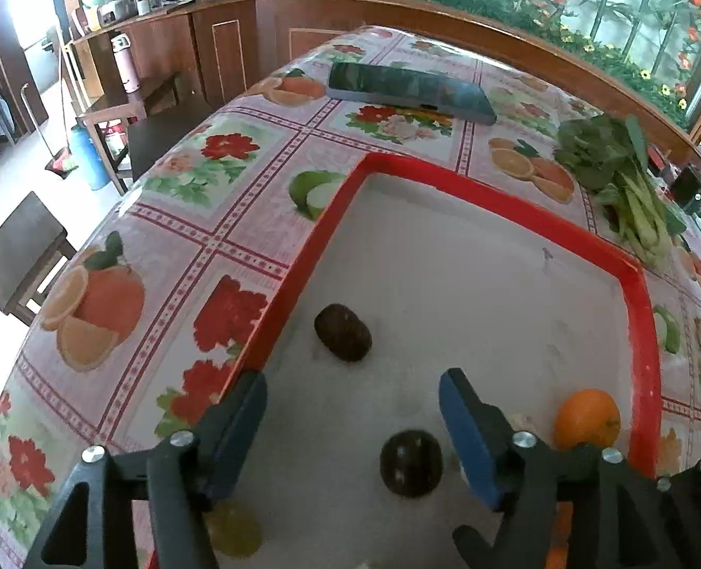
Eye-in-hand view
Operator: Check if the dark round fruit seen at (411, 463) is closer to camera than the phone seen at (409, 92).
Robot: yep
Operator: Tell me how far into the scene the yellowish fruit seen at (235, 530) sits, measured from the camera.
Robot: 8.8cm
Operator: What's the as-the-crow-flies distance from the yellowish fruit seen at (235, 530) to the orange seen at (588, 418)?
Robot: 15.1cm
Operator: The point at (147, 395) or the point at (314, 78): which one is nearer the camera?
Robot: the point at (147, 395)
Operator: What depth does the camera see the point at (500, 467) at?
Robot: 6.6cm
Operator: At what distance from the camera does the orange seen at (588, 418) appear?
Robot: 10.6cm
